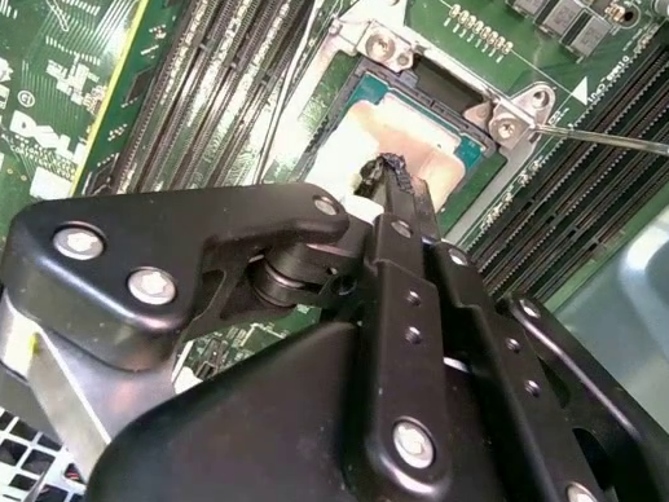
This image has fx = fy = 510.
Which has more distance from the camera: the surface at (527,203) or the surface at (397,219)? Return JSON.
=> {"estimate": "surface at (527,203)"}
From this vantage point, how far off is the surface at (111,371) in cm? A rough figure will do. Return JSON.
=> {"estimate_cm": 7}
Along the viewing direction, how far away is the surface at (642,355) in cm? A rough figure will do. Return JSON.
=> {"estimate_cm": 16}
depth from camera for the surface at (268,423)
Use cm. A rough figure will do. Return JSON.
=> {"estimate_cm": 7}
